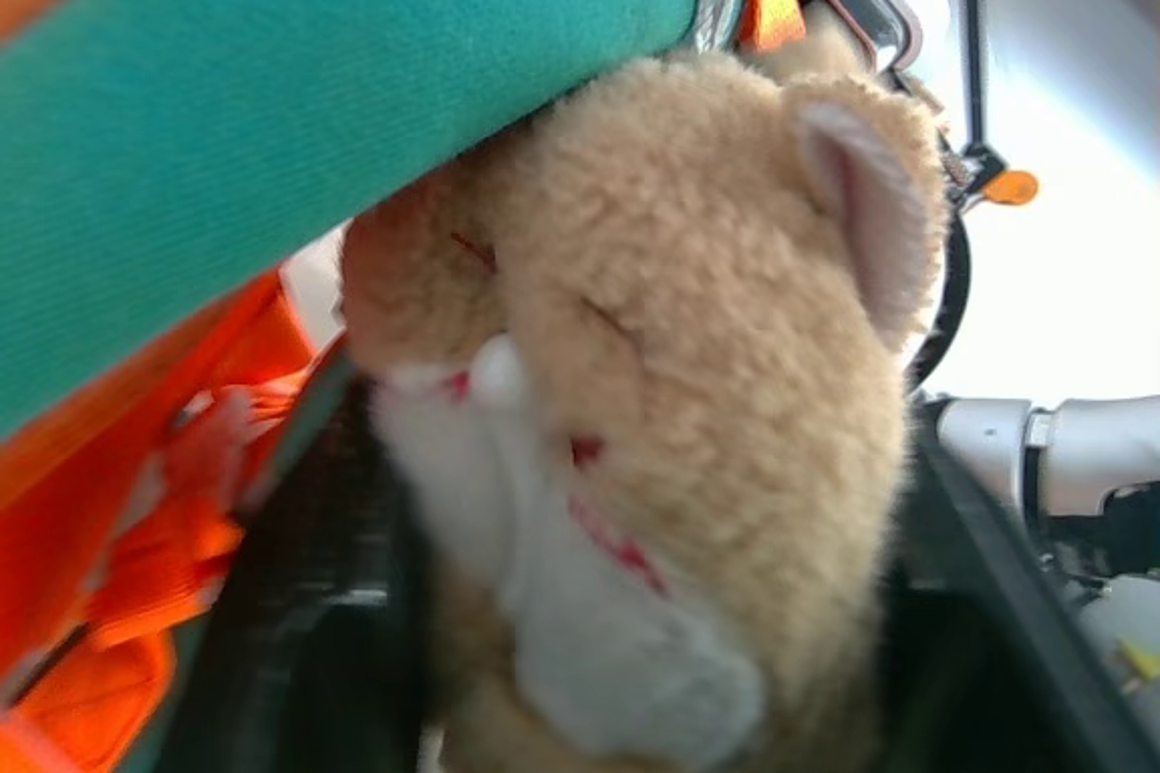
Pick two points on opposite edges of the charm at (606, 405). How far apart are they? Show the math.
Real size ≈ 4.5 cm
Edges: (373, 405), (909, 405)
Size in the image = 909 − 373 = 536 px
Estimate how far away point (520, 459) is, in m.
0.064
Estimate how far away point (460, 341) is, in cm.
6.8
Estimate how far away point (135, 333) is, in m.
0.061
